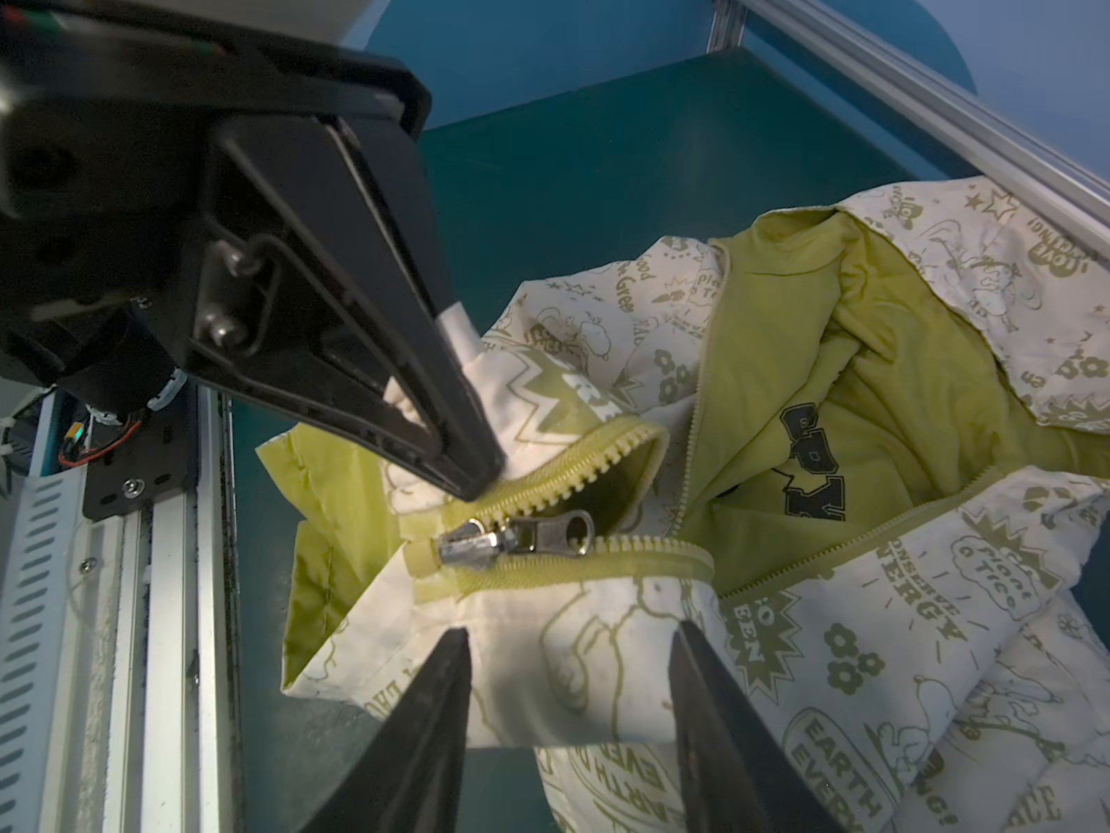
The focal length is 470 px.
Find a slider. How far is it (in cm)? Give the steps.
Location: (510, 536)
Opposite edges: (435, 550), (595, 532)
Apparent span = √((595 - 435)² + (550 - 532)²) = 161 px
Real span ≈ 3.8 cm
Depth = focal length × real span / apparent span = 470 × 3.8 / 161 = 11.1 cm
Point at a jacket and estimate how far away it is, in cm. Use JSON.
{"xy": [901, 650], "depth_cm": 25.0}
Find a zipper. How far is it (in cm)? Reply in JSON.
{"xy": [568, 450], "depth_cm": 10.6}
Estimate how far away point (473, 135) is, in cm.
57.7
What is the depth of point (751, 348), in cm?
33.4
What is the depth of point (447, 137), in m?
0.576
